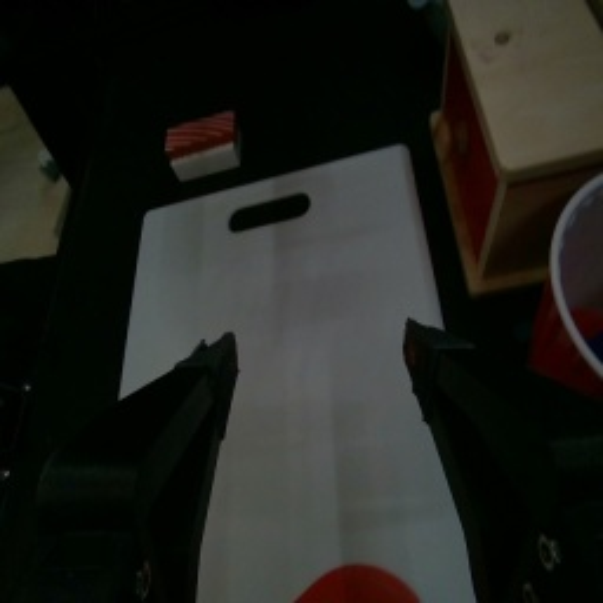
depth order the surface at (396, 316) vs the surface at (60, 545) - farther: The surface at (396, 316).
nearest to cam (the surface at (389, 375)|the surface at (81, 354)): The surface at (389, 375).
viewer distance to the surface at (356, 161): 361 mm.
